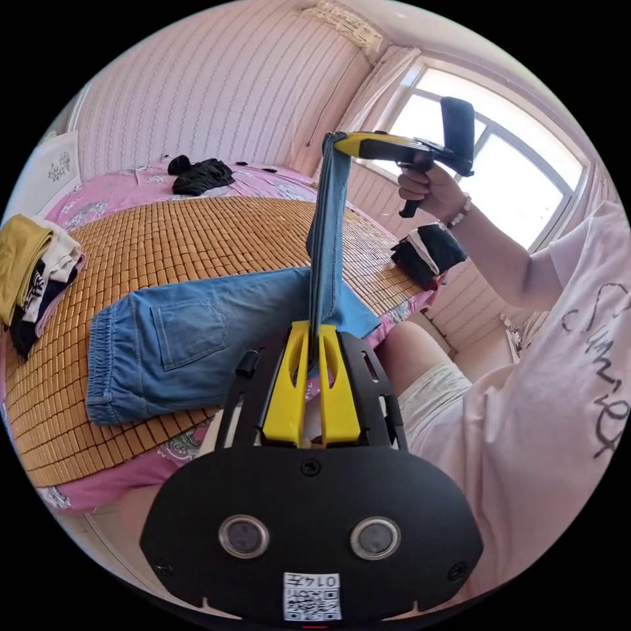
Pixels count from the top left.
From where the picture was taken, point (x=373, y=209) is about 1756 mm away.
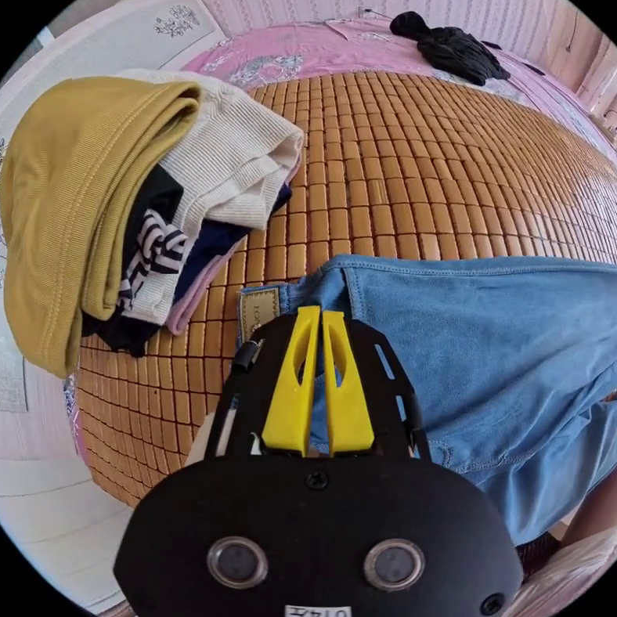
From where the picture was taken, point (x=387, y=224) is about 225 mm away.
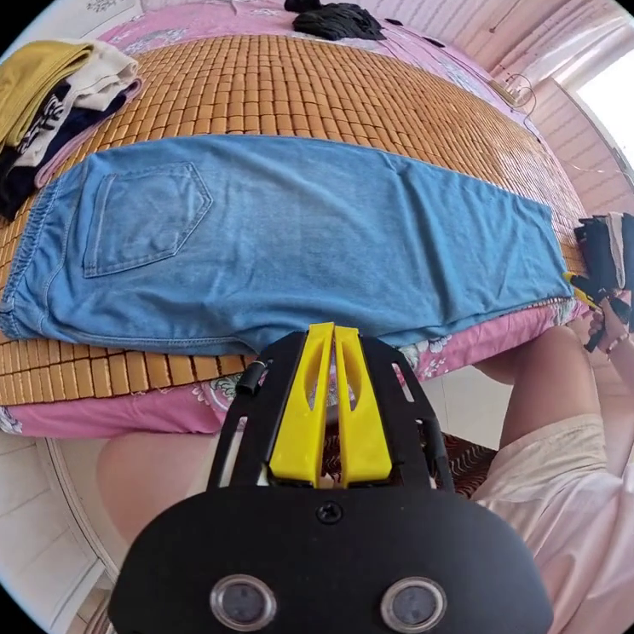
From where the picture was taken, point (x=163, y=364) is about 196 mm away.
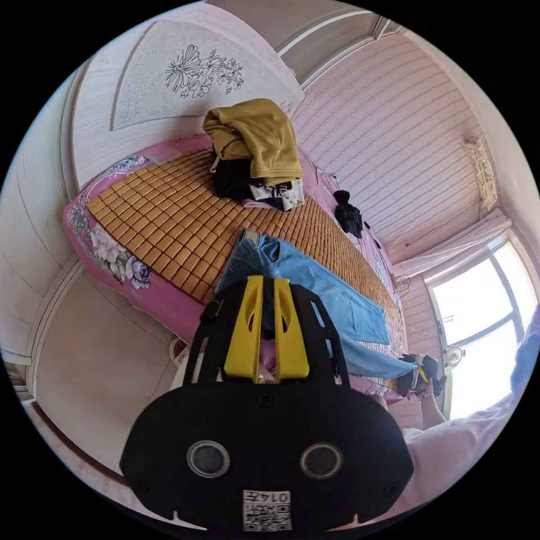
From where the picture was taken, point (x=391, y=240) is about 1930 mm away.
